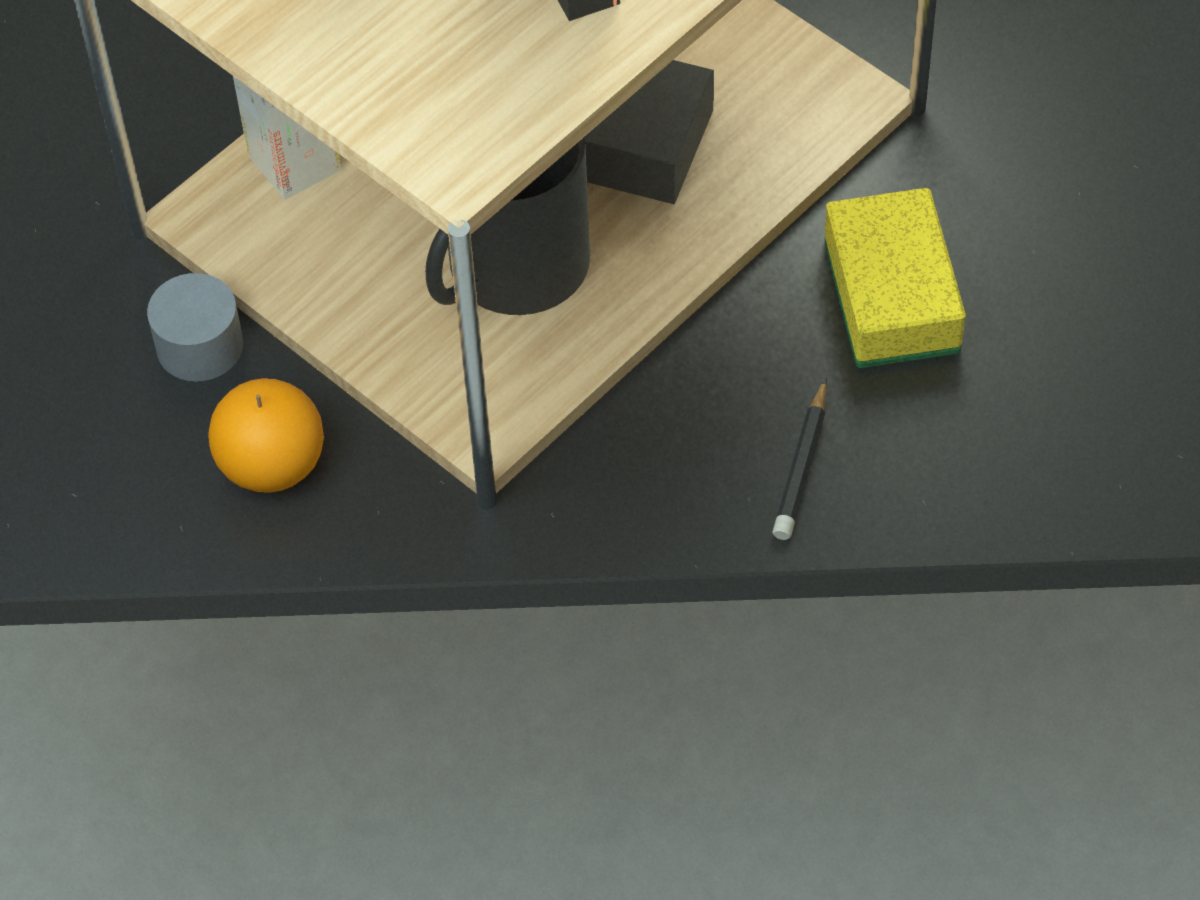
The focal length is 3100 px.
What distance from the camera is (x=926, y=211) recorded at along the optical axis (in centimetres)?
186.8

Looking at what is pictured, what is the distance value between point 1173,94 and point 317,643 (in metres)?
1.105

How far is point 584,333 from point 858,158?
21.9 cm

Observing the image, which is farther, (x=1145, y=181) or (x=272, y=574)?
(x=1145, y=181)

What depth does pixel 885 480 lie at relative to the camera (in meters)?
1.810

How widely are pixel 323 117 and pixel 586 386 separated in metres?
0.282

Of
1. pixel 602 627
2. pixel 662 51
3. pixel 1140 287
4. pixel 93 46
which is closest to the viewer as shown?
pixel 662 51

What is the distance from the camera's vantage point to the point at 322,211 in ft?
6.274

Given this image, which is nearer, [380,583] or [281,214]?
[380,583]

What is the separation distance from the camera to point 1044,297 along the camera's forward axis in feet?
6.165

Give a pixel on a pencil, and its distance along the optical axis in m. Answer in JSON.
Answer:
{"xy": [801, 466], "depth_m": 1.805}

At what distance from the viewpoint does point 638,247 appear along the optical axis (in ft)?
6.205

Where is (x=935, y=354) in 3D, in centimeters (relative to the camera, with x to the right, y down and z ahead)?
(20.0, -5.7, 185.4)

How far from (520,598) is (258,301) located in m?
0.252

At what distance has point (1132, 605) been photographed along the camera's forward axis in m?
2.789

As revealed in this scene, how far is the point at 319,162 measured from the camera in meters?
1.910

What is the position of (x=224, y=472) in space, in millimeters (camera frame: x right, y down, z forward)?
(-217, 13, 1790)

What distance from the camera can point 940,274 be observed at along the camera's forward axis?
1842 millimetres
